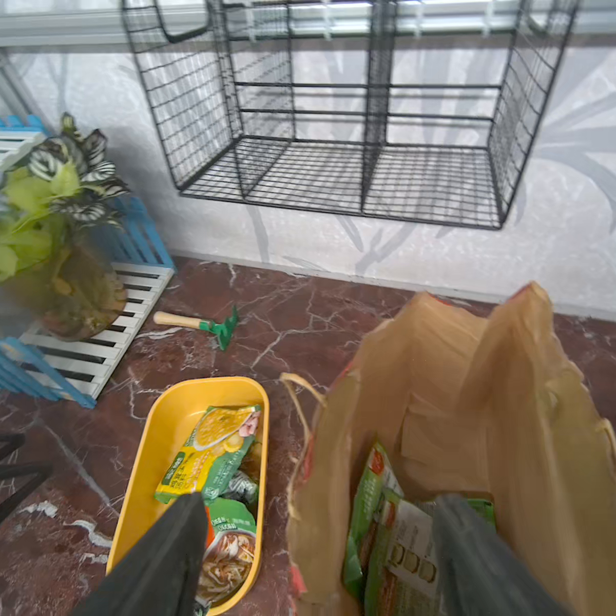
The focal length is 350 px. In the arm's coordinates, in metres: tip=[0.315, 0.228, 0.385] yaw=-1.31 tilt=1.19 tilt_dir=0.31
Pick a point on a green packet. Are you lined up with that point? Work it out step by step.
Green packet: pixel (377, 473)
Spot straight below the gripper: (352, 591)
Error right in the picture ≈ 0.029 m
Error up in the picture ≈ 0.089 m
Picture right, in the arm's axes = (cos(yaw), sin(yaw)) = (cos(-1.31), sin(-1.31)) = (0.258, -0.966)
Picture up, in the arm's axes = (-sin(yaw), cos(yaw)) = (0.966, 0.258)
Move = error right × picture right + error up × picture up = 0.029 × (0.258, -0.966) + 0.089 × (0.966, 0.258) = (0.093, -0.005) m
Goal = tip + move = (0.315, 0.228) + (0.093, -0.005) = (0.408, 0.223) m
Length of the move = √(0.093² + (-0.005)²) = 0.093 m
Lined up (within 0.02 m)? 0.093 ≥ 0.02, so no
